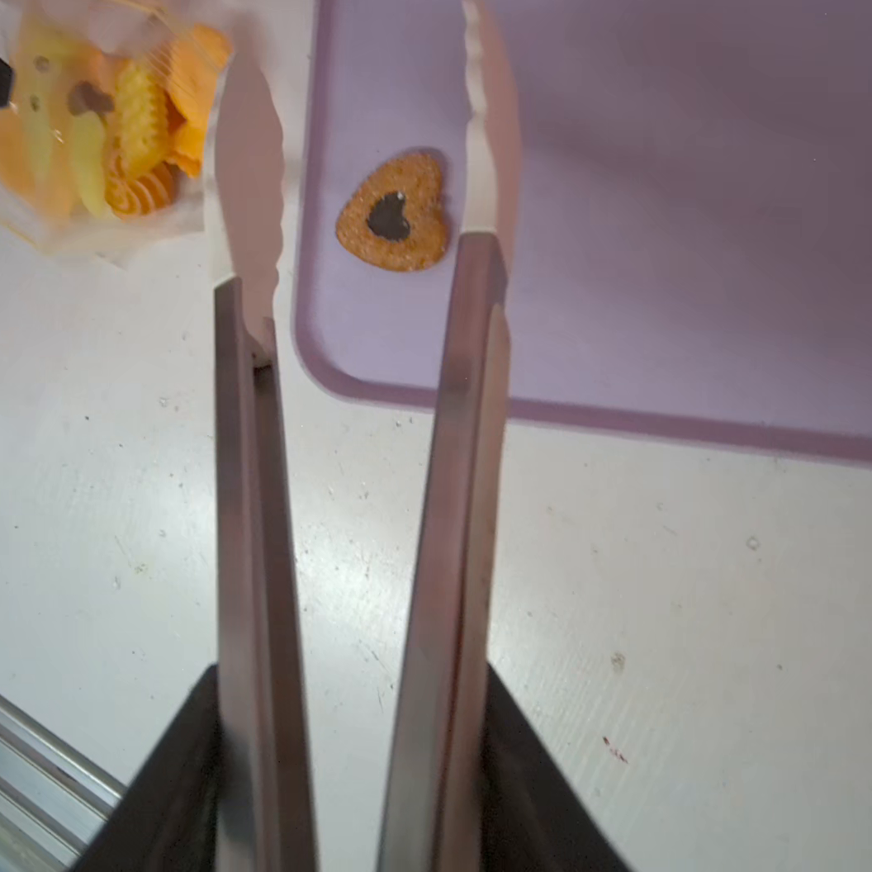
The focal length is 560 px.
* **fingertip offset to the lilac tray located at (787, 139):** 0.171 m right / 0.068 m up / 0.178 m forward
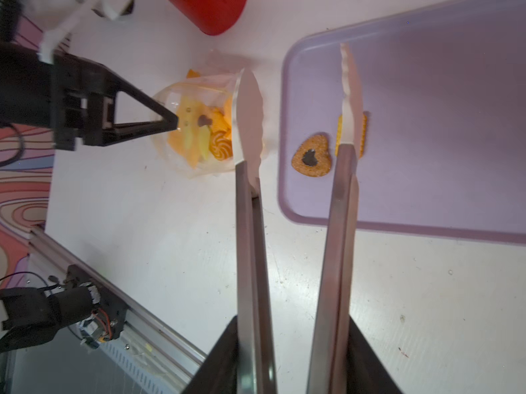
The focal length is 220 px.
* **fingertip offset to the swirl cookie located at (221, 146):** 0.116 m left / 0.002 m up / 0.278 m forward
